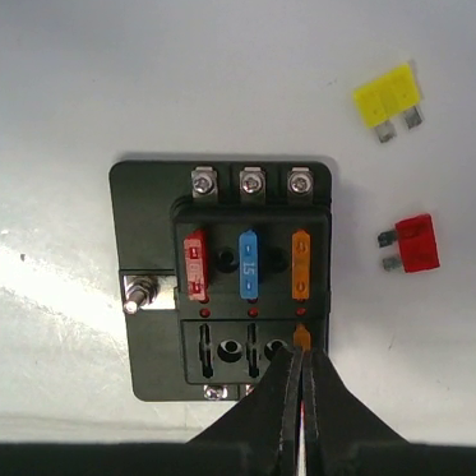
the small yellow fuse at (393, 93)–the red fuse at (195, 253) distance ... 7.8cm
required jaw opening for the fuse box at (223, 240) ... 7.0cm
